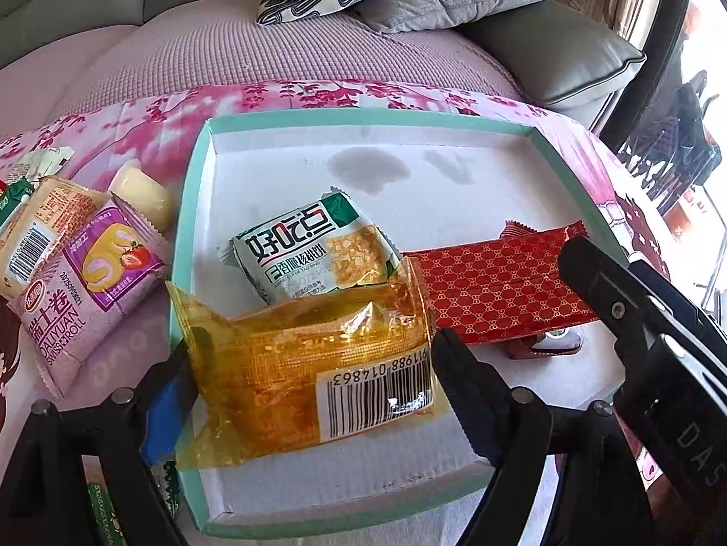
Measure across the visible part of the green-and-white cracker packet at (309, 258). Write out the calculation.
True size ≈ 6.3 cm
Edges: (254, 286), (375, 226)
Size in pixels = √((375 − 254)² + (286 − 226)²) = 135 px
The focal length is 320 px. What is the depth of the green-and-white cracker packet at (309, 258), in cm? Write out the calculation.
Depth = focal length × true size / size in pixels = 320 × 6.3 / 135 = 14.9 cm
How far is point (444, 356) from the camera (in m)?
0.094
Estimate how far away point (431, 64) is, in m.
0.347
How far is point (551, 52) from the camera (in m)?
0.324
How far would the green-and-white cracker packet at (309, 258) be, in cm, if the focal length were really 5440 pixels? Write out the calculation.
Depth = focal length × true size / size in pixels = 5440 × 6.3 / 135 = 253.9 cm
